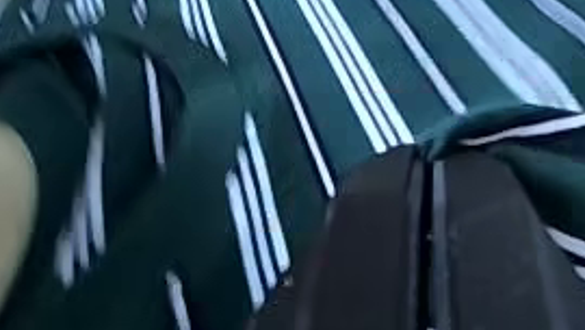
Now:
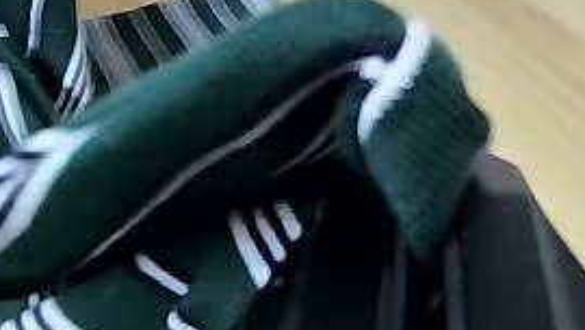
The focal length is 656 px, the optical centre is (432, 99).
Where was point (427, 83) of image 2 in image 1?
moved
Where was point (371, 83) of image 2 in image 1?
moved
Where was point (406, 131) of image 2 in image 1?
moved
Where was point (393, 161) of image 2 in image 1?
moved
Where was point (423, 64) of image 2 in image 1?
moved
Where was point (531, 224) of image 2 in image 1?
on the gripper
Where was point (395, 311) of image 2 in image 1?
on the gripper
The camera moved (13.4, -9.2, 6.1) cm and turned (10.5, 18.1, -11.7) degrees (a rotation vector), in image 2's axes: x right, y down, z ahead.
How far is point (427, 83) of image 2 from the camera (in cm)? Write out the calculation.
Same point in image 1: it moved, so can't triangulate
Depth: about 6.9 cm
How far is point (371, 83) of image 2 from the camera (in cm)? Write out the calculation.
Same point in image 1: it moved, so can't triangulate
Depth: about 6.9 cm
